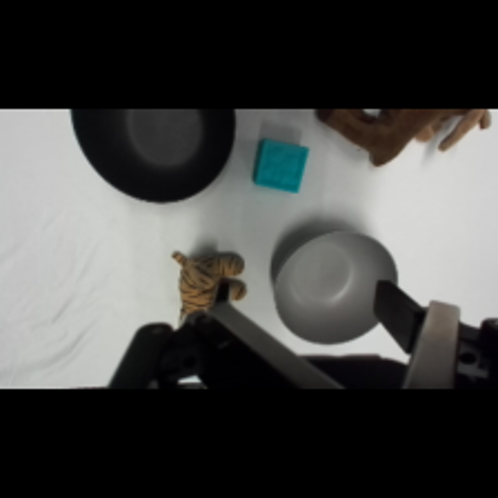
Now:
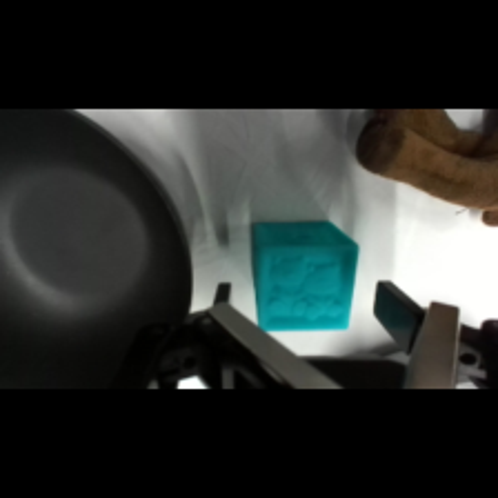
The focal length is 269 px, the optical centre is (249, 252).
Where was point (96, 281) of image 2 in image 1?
[169, 153]
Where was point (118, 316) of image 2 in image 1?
[177, 175]
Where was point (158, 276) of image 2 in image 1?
[205, 156]
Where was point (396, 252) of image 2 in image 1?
[330, 174]
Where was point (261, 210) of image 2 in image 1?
[265, 133]
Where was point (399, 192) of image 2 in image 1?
[335, 140]
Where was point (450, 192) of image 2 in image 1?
[353, 135]
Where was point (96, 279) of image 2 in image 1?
[169, 151]
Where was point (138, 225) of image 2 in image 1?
[200, 126]
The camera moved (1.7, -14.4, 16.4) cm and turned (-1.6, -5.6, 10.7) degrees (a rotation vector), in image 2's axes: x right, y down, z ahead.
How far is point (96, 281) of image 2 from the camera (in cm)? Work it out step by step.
Same point in image 1: (169, 153)
Lens distortion: small
Corrected for the turn = (169, 153) rotated by (1.6, 5.6, -10.7) degrees = (179, 161)
Parallax in y = 161 - 281 = -120 px
Pixels from centre = 161 - 252 = -91 px
Depth = (focal length × move down - pixels from centre × move ahead) / parallax = (269 × (-14.4) - (-91) × 16.4) / (-120) = (-3873.6 - (-1492.4)) / (-120) = -2381.2 / (-120) = 19.8 cm
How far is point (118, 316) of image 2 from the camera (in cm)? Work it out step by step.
Same point in image 1: (177, 175)
Lens distortion: small
Corrected for the turn = (177, 175) rotated by (1.6, 5.6, -10.7) degrees = (191, 181)
Parallax in y = 181 - 316 = -135 px
Pixels from centre = 181 - 252 = -71 px
Depth = (focal length × move down - pixels from centre × move ahead) / parallax = (269 × (-14.4) - (-71) × 16.4) / (-135) = (-3873.6 - (-1164.4)) / (-135) = -2709.2 / (-135) = 20.1 cm
